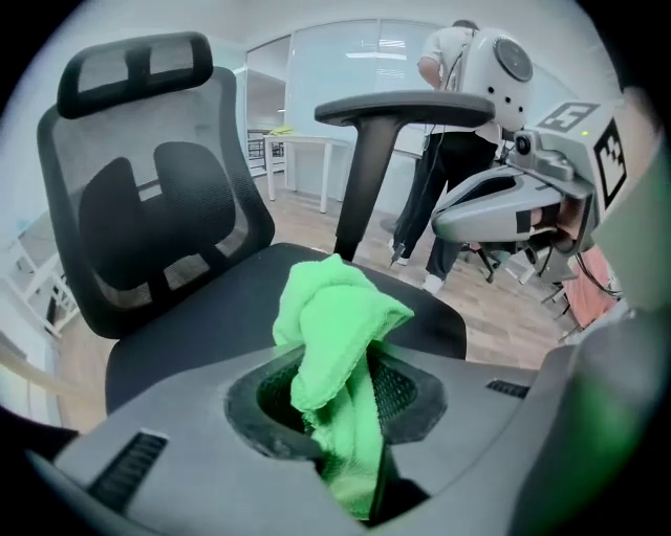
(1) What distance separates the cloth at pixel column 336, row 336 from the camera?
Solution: About 86 mm.
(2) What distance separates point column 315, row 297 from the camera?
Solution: About 107 mm.
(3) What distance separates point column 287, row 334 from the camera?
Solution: About 104 mm.
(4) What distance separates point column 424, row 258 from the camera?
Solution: About 1286 mm.
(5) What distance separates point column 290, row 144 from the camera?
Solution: About 2025 mm.
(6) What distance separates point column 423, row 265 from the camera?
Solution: About 1203 mm.
